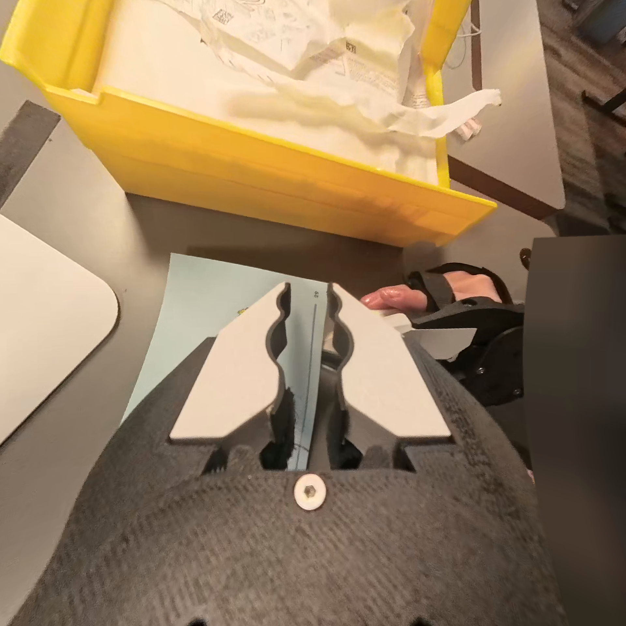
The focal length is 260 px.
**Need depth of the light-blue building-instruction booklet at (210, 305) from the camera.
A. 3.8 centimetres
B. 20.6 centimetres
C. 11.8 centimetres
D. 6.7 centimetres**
B

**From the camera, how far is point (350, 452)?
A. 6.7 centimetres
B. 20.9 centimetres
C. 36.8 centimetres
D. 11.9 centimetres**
B

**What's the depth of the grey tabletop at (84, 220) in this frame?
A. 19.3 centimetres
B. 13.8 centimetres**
A

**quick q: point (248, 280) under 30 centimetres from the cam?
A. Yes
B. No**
A

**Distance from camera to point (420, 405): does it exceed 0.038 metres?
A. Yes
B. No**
A

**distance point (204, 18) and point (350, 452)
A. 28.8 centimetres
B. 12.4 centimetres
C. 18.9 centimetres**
A

